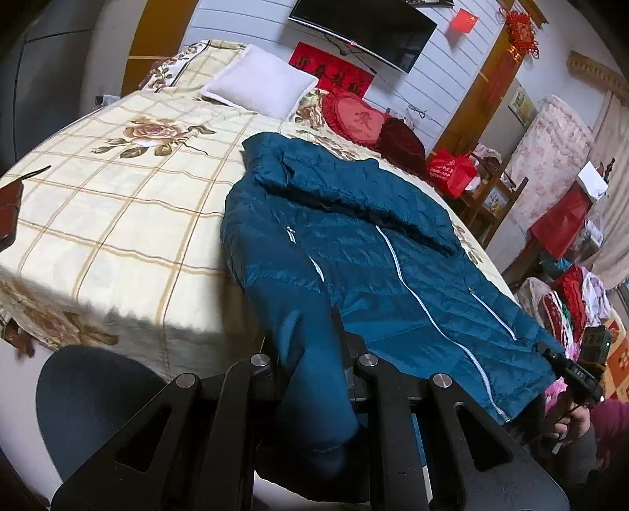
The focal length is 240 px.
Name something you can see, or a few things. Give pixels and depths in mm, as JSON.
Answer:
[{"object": "bed", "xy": [117, 212], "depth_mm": 241}]

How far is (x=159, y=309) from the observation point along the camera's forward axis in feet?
0.64

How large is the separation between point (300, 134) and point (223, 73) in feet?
1.46

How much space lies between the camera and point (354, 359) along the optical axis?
0.09 m

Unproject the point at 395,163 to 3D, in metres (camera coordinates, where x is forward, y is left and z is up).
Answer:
(1.230, -0.474, 0.528)

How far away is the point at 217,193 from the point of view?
354mm

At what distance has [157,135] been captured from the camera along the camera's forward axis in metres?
0.41

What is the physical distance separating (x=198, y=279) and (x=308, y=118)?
1130 millimetres

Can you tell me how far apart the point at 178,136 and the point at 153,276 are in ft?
1.31

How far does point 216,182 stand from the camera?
1.228ft

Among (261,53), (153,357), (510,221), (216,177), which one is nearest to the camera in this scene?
(153,357)

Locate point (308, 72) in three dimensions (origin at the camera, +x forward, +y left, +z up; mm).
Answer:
(1065, 13, 1038)

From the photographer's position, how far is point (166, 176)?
33.1 centimetres

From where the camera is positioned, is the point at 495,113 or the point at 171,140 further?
the point at 495,113

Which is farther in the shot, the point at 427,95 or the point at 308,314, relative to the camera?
the point at 427,95

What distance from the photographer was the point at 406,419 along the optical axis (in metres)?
0.05

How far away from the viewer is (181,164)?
0.37 m

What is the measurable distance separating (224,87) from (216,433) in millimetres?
1042
